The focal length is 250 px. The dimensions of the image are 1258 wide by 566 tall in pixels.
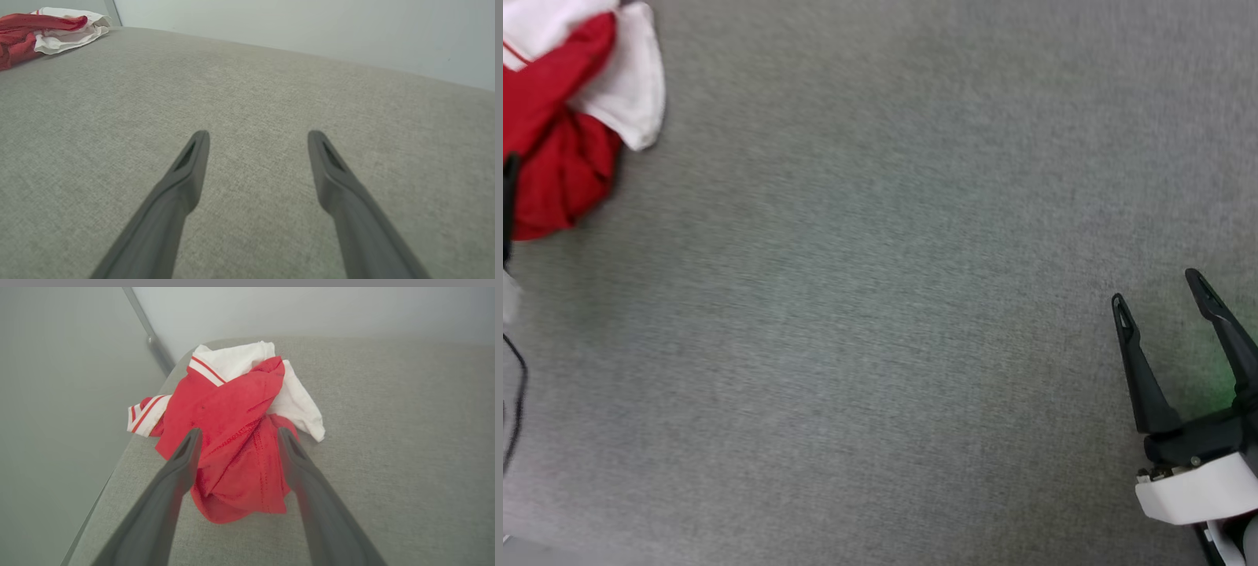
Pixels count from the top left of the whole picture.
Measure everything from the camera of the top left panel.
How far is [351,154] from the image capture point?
15.6cm

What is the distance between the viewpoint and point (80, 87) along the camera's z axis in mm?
249

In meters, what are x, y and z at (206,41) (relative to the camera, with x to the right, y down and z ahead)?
(-0.065, -0.156, 0.382)

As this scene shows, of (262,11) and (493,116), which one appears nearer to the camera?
(493,116)

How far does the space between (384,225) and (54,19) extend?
484 millimetres

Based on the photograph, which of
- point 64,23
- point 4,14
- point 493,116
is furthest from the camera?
point 4,14

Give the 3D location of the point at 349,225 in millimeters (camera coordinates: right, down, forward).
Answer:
(28, 23, 68)

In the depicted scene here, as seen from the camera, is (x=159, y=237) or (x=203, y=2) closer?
(x=159, y=237)

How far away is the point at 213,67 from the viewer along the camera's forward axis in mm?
279

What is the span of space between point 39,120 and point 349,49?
18.86 inches

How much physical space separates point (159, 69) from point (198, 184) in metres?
0.223

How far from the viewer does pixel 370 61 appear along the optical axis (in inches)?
17.76

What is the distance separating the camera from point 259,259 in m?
0.111

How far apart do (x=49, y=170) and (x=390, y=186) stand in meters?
0.212

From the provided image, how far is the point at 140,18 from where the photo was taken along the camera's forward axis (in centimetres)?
76.8

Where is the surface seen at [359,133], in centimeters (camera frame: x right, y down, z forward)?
(7.9, -0.4, 17.1)

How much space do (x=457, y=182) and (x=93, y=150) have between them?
0.231 metres

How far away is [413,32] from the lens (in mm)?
388

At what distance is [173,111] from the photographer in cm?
20.5

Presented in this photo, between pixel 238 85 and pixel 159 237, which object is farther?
pixel 238 85

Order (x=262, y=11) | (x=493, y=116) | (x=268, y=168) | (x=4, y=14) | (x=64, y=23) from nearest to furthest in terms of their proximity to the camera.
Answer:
(x=268, y=168)
(x=493, y=116)
(x=64, y=23)
(x=262, y=11)
(x=4, y=14)

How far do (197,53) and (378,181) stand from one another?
0.895 feet

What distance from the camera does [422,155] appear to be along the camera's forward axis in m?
0.152
